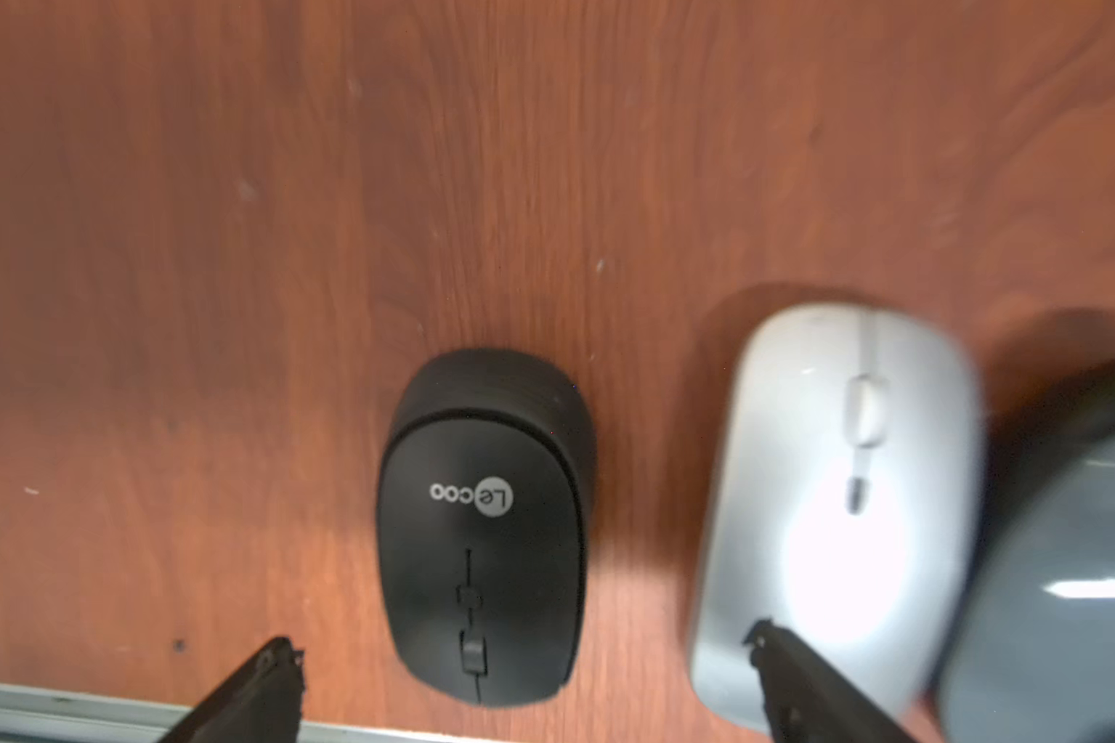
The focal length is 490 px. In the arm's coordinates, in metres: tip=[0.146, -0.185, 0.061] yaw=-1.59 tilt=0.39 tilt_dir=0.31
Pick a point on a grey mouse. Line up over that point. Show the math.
Grey mouse: pixel (1093, 578)
Going straight down, the gripper lands at: (548, 575)
Error right in the picture ≈ 0.123 m
Error up in the picture ≈ 0.005 m
Picture right, in the arm's axes = (cos(yaw), sin(yaw)) = (cos(-1.59), sin(-1.59)) = (-0.019, -1.000)
Picture up, in the arm's axes = (-sin(yaw), cos(yaw)) = (1.000, -0.019)
Move = error right × picture right + error up × picture up = 0.123 × (-0.019, -1.000) + 0.005 × (1.000, -0.019) = (0.003, -0.123) m
Goal = tip + move = (0.146, -0.185) + (0.003, -0.123) = (0.149, -0.308) m
Distance to move = √(0.003² + (-0.123)²) = 0.123 m
Lined up before the move (within 0.02 m)? 0.123 ≥ 0.02, so no
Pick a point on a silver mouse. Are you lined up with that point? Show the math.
Silver mouse: pixel (834, 489)
Going straight down, the gripper lands at: (548, 575)
Error right in the picture ≈ 0.067 m
Error up in the picture ≈ 0.022 m
Picture right, in the arm's axes = (cos(yaw), sin(yaw)) = (cos(-1.59), sin(-1.59)) = (-0.019, -1.000)
Picture up, in the arm's axes = (-sin(yaw), cos(yaw)) = (1.000, -0.019)
Move = error right × picture right + error up × picture up = 0.067 × (-0.019, -1.000) + 0.022 × (1.000, -0.019) = (0.021, -0.067) m
Goal = tip + move = (0.146, -0.185) + (0.021, -0.067) = (0.167, -0.252) m
Distance to move = √(0.021² + (-0.067)²) = 0.070 m
Lined up (within 0.02 m)? 0.070 ≥ 0.02, so no
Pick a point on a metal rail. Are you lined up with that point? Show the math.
Metal rail: pixel (75, 706)
Going straight down, the gripper lands at: (548, 575)
Error right in the picture ≈ -0.193 m
Error up in the picture ≈ -0.085 m
Picture right, in the arm's axes = (cos(yaw), sin(yaw)) = (cos(-1.59), sin(-1.59)) = (-0.019, -1.000)
Picture up, in the arm's axes = (-sin(yaw), cos(yaw)) = (1.000, -0.019)
Move = error right × picture right + error up × picture up = -0.193 × (-0.019, -1.000) + (-0.085) × (1.000, -0.019) = (-0.081, 0.195) m
Goal = tip + move = (0.146, -0.185) + (-0.081, 0.195) = (0.065, 0.010) m
Distance to move = √((-0.081)² + 0.195²) = 0.211 m
Lined up (within 0.02 m)? 0.211 ≥ 0.02, so no
